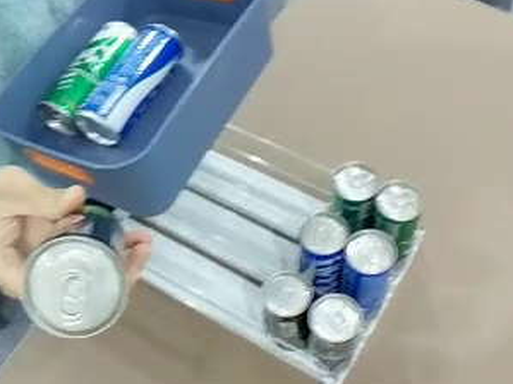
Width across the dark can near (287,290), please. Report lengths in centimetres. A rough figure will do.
4 centimetres

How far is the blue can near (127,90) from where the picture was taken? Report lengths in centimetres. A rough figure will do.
58 centimetres

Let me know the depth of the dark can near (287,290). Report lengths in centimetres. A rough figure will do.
62 centimetres

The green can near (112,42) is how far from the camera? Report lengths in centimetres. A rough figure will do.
61 centimetres

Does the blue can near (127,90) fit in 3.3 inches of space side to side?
yes

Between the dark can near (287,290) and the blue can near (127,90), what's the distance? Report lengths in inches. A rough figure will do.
10 inches

